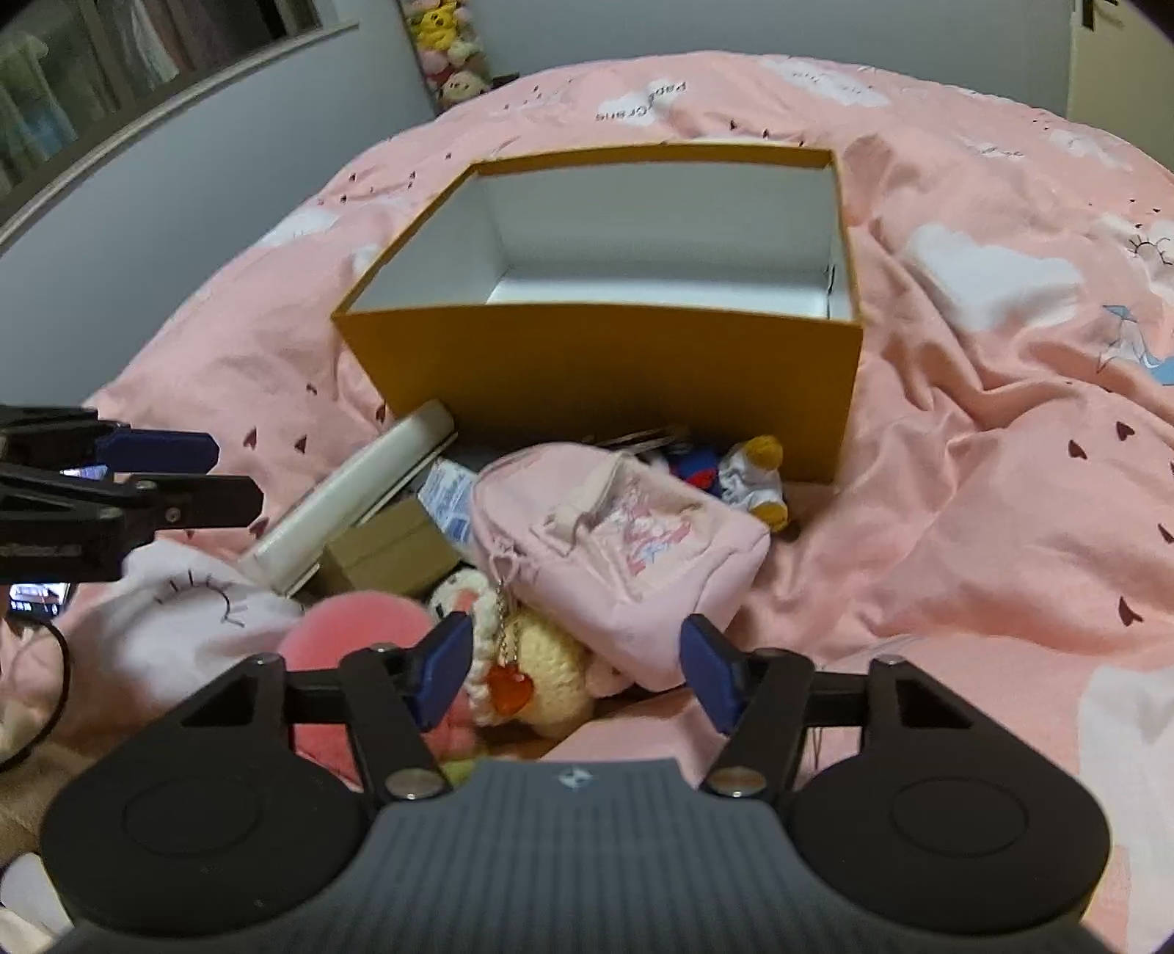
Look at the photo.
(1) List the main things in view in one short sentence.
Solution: There is a bed, an open box, a pink backpack, soft toys, a brown carton, a flat white object and a gripper.
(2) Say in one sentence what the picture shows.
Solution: The picture shows a gripper's view of an open box and a pile of small items on a pink bed.
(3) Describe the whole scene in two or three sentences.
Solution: A bed with pink bedding holds an open, empty box with a white interior and mustard-coloured sides. In front of it is a pile of small items, including a pink mini backpack, soft toys, a small brown carton and a flat white object. Black gripper fingers with blue tips reach in from the bottom of the view.
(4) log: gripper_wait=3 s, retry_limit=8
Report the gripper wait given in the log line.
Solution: 3 s
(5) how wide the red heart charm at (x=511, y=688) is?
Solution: Roughly 0.019 m.
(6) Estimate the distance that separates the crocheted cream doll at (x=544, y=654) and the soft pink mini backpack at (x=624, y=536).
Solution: Roughly 0.055 m.
